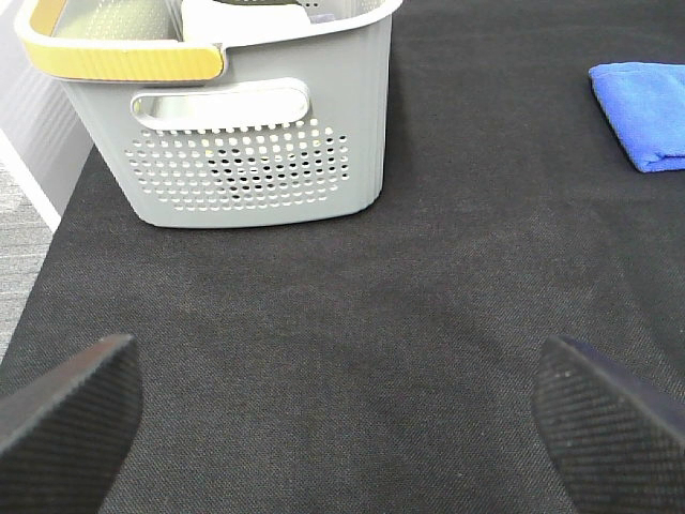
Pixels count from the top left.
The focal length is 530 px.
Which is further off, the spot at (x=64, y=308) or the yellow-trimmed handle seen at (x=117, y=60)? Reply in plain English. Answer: It would be the spot at (x=64, y=308).
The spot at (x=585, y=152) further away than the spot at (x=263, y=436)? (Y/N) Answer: Y
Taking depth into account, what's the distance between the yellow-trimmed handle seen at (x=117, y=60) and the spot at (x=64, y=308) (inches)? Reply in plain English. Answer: 8.7 inches or so.
